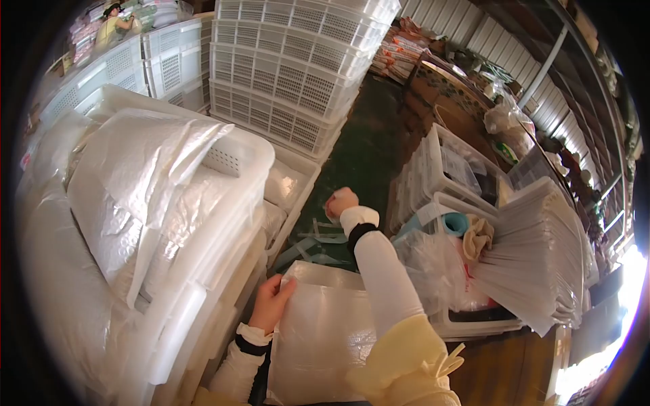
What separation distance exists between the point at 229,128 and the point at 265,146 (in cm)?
4.2

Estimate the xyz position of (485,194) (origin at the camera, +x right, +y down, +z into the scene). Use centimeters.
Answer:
(66.0, -5.4, 72.3)

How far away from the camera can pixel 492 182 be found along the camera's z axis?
0.731 m

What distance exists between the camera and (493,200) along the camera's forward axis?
2.309 ft

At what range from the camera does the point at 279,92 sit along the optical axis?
0.638m

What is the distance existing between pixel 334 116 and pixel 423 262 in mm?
543

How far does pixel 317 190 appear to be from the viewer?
3.888 ft

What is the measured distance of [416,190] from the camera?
2.676 feet

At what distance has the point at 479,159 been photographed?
804 mm

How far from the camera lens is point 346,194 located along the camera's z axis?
0.467 m

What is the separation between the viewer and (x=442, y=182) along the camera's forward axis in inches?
25.40

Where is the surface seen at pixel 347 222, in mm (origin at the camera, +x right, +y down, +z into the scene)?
(28, 29, 403)

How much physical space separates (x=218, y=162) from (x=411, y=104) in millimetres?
1951

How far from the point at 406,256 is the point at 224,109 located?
899mm

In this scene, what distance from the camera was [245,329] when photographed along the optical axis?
0.919ft

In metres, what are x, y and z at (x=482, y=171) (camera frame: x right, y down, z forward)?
(0.662, -0.158, 0.737)
